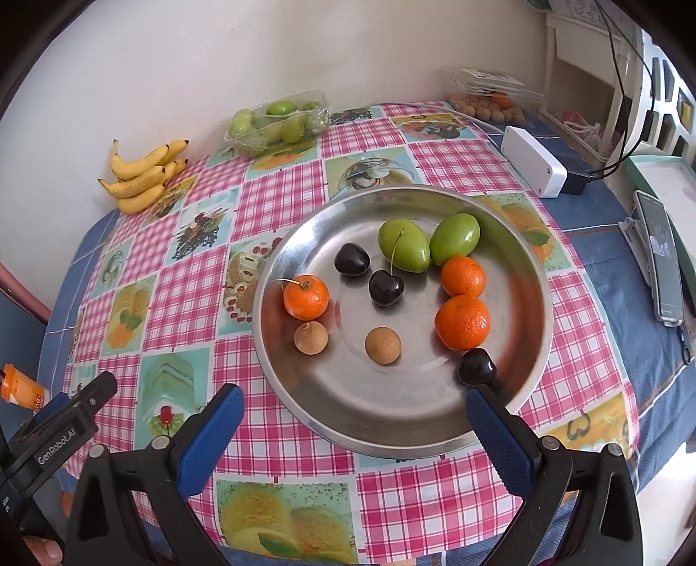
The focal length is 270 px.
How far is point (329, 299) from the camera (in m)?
0.234
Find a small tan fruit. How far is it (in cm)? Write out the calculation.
Position in the image: (383, 342)
Endpoints: (364, 345), (401, 345)
Size in pixels = 401 - 364 = 37 px
Actual size ≈ 2.6 cm
Distance = focal length · actual size / size in pixels = 270 · 2.6 / 37 = 19.0 cm
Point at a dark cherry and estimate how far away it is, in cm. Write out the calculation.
Position in the image: (351, 260)
Endpoints: (338, 251), (366, 271)
Size in pixels = √((366 - 338)² + (271 - 251)²) = 34 px
Actual size ≈ 3.0 cm
Distance = focal length · actual size / size in pixels = 270 · 3.0 / 34 = 23.8 cm
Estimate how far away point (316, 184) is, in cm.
31.9
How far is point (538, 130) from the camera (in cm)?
33.5
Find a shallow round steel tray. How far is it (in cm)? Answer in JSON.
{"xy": [402, 409], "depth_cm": 18.0}
